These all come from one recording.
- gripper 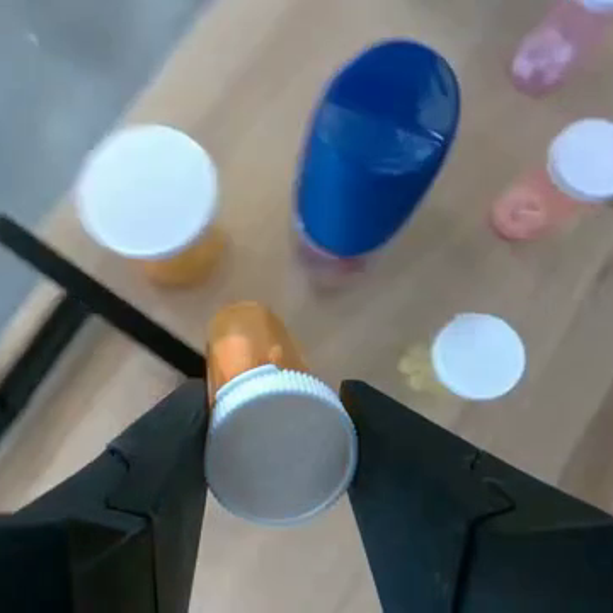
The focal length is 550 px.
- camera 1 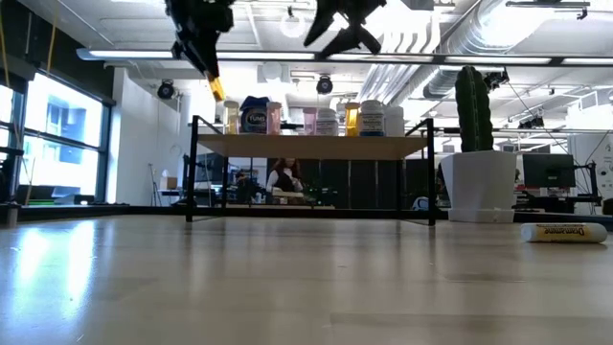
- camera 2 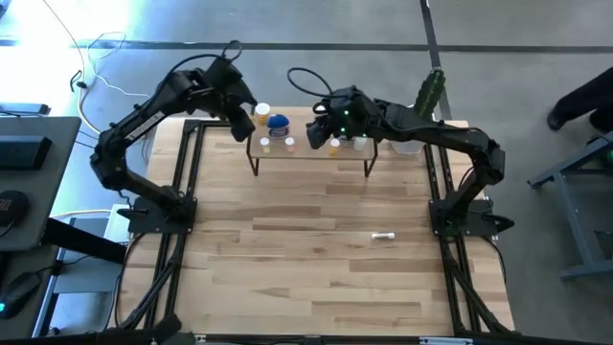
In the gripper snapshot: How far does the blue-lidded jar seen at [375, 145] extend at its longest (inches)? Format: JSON {"result_in": 2.5}
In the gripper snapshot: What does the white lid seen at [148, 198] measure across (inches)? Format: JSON {"result_in": 1.8}
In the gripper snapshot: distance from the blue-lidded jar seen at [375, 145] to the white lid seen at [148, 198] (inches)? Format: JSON {"result_in": 2.9}
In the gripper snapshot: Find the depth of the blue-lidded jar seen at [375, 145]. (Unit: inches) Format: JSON {"result_in": 6.0}
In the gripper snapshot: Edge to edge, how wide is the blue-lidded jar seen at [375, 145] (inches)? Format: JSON {"result_in": 1.5}
